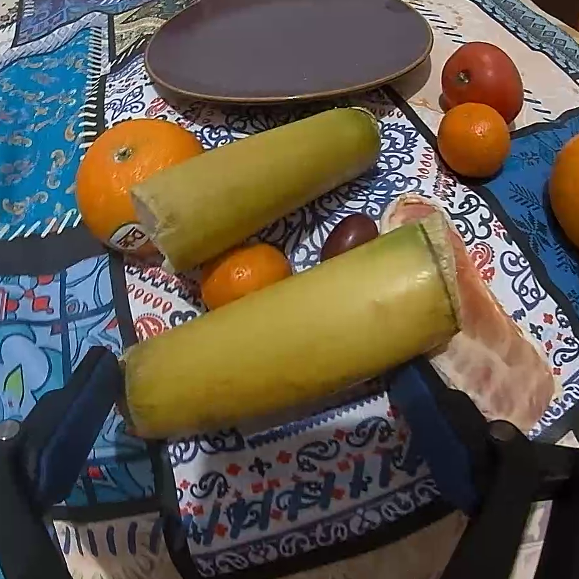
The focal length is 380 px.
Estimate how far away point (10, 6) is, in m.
0.36
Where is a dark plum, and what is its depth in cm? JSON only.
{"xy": [350, 232], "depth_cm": 14.3}
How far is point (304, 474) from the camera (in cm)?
10.7
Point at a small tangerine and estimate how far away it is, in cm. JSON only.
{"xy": [246, 274], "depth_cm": 13.1}
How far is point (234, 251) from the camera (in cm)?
13.4
